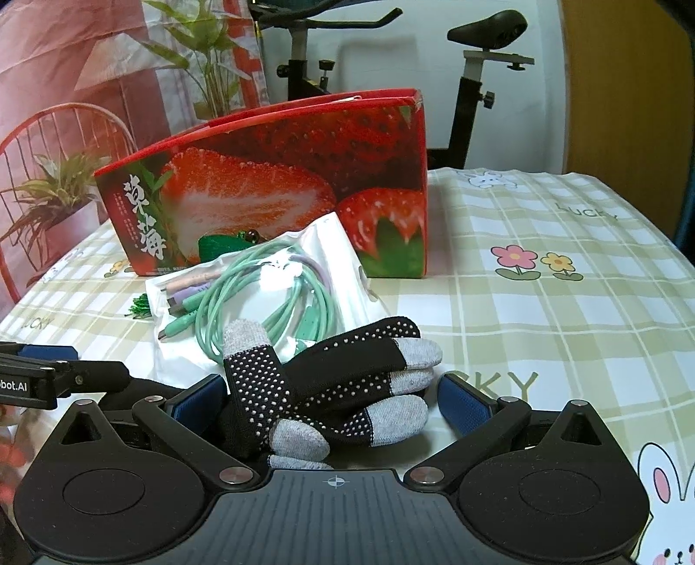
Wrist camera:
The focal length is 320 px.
**Is the surface at 97,355 in excess of 100 millimetres from the lens? (Y/N)**
Y

**Is the surface at 449,298 in excess of 90 millimetres from the lens? (Y/N)**
Y

**Is the surface at 337,180 in excess of 100 millimetres from the lens? (Y/N)**
Y

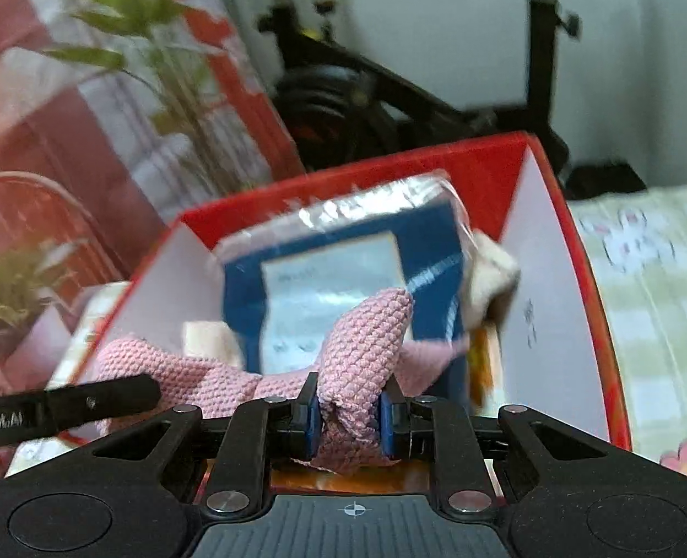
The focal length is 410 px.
**Is the surface at 340,113 in excess of 700 millimetres from the lens? (Y/N)**
Y

**Is the surface at 12,311 in excess of 300 millimetres from the lens? (Y/N)**
Y

**Is the surface at 408,199 in excess of 100 millimetres from the lens? (Y/N)**
Y

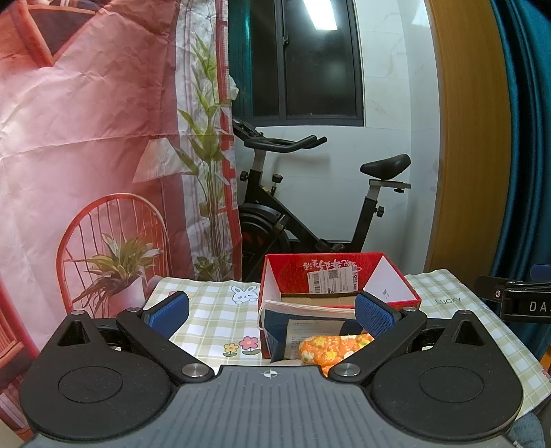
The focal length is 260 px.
**Is the surface at 307,102 in excess of 2400 millimetres from the lens? (Y/N)**
N

**Is the surface at 255,174 in excess of 600 millimetres from the lens? (Y/N)**
Y

**Is the surface at 319,178 in excess of 700 millimetres from the lens? (Y/N)**
Y

